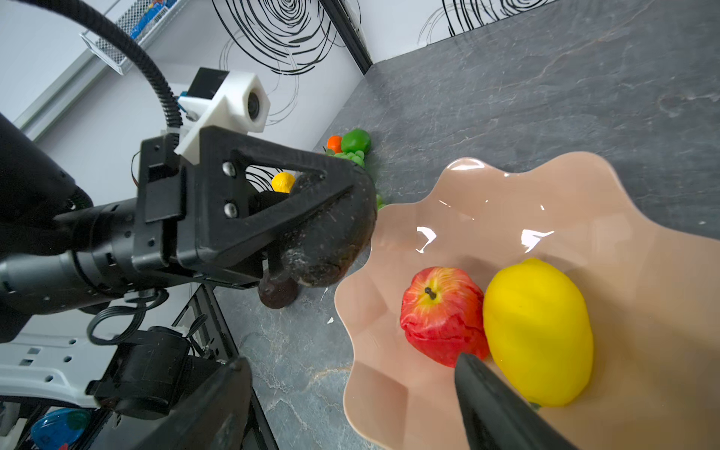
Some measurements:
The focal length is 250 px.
**Please say whether the streaked red plastic apple is too wide for gripper fingers that open to 4 cm.**
yep

**Which direction must the glossy yellow lemon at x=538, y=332 be moved, horizontally, to be centred in the photograph?**
left

